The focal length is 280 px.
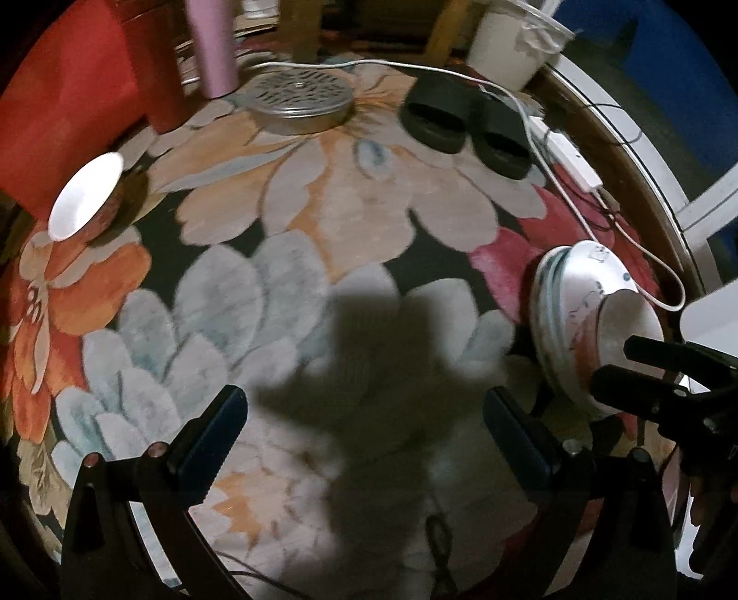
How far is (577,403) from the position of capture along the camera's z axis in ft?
0.644

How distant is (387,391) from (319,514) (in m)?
0.114

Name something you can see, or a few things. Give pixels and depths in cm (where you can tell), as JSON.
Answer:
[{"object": "white bucket", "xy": [516, 41]}, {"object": "small bowl", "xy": [87, 198]}, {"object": "perforated metal lid", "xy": [295, 99], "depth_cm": 25.7}, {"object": "rug", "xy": [322, 194], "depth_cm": 26.1}, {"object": "red box", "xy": [60, 106]}, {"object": "white power strip", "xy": [567, 156], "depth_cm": 36.5}]

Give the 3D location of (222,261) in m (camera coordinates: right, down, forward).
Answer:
(-0.126, -0.040, 0.222)

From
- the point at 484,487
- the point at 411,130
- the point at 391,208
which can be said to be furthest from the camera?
the point at 411,130

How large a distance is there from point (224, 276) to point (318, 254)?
0.084m

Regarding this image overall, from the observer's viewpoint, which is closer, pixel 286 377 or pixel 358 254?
pixel 286 377

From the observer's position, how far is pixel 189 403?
18.1cm

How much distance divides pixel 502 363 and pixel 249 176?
0.312 m

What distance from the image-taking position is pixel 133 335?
0.185 metres

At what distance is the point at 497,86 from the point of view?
13.61 inches

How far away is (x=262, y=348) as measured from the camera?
0.679 feet

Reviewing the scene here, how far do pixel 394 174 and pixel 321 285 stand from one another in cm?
15.4

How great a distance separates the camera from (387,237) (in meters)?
0.258

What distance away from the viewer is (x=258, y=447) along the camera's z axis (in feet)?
0.599

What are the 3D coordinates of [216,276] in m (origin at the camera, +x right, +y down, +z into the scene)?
(-0.129, -0.027, 0.217)

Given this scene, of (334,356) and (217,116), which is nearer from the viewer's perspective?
(334,356)

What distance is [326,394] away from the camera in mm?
205
